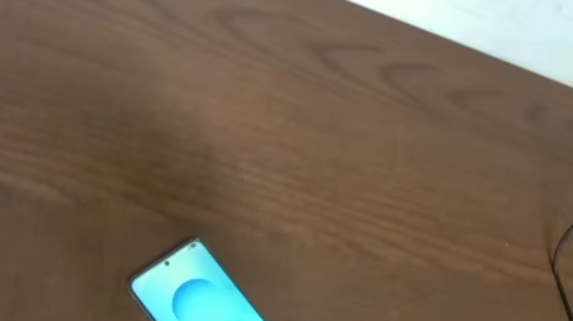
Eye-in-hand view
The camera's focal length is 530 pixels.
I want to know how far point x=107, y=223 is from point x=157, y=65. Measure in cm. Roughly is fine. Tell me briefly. 17 cm or so.
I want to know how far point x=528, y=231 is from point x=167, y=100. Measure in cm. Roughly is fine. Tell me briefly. 43 cm or so.
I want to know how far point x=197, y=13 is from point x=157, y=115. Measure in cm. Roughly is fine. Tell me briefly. 14 cm or so.
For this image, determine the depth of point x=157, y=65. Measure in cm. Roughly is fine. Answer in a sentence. I'd say 53 cm.
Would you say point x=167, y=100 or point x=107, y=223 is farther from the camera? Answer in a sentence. Point x=167, y=100 sits farther back.
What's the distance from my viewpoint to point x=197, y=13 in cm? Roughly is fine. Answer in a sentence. It's about 58 cm away.
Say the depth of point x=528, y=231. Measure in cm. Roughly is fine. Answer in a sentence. Point x=528, y=231 sits about 60 cm away.
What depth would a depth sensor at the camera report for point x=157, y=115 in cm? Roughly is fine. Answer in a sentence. Its depth is about 50 cm.
